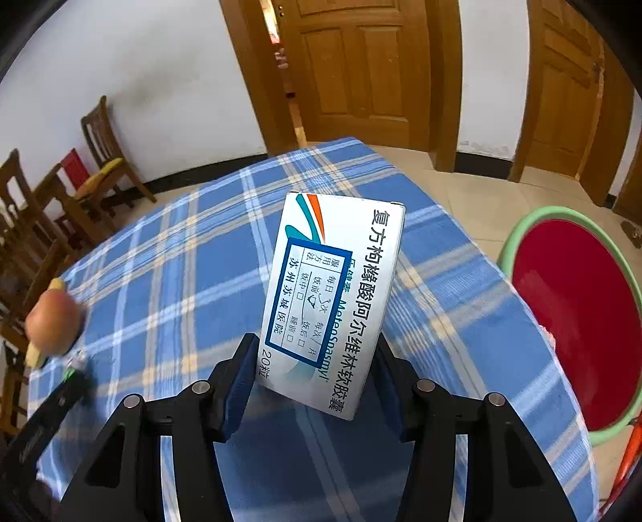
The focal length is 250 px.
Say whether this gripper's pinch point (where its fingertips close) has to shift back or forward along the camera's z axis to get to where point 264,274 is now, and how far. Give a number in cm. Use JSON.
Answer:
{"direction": "forward", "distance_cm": 4.1}

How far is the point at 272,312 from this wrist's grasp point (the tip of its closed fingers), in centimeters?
3.9

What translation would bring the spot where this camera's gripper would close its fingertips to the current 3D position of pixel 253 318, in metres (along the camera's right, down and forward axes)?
(-0.040, -0.010, 0.021)

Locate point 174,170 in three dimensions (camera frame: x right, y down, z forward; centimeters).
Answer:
(-93.6, -69.7, 135.4)

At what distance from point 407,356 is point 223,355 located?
10.6 centimetres

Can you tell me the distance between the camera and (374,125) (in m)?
1.202

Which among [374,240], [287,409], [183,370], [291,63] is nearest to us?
[374,240]

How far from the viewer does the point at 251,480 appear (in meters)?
0.091

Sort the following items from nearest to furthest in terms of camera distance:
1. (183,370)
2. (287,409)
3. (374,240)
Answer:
(374,240) → (287,409) → (183,370)

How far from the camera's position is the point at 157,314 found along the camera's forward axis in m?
0.165

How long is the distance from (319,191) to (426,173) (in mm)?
1133

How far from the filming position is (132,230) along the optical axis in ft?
0.813

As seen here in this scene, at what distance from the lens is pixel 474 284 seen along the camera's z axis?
0.442 feet

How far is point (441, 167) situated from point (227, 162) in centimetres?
119.2

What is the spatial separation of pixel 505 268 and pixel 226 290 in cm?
22.2

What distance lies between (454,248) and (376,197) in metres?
0.079

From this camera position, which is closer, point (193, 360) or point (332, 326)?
point (332, 326)

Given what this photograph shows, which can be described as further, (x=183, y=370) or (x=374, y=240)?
(x=183, y=370)

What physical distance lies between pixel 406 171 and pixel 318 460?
50.52 inches

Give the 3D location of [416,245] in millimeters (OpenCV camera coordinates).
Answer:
(70, -20, 162)

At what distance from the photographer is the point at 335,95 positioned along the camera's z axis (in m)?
1.140

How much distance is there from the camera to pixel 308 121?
133.2 cm

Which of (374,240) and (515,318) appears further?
(515,318)

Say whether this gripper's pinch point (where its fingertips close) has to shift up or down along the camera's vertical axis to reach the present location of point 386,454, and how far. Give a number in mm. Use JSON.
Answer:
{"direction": "down", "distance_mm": 49}

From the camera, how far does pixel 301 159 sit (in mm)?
262

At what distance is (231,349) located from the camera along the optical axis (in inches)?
5.50

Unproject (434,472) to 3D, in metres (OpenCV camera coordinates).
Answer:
(0.029, 0.048, 0.041)
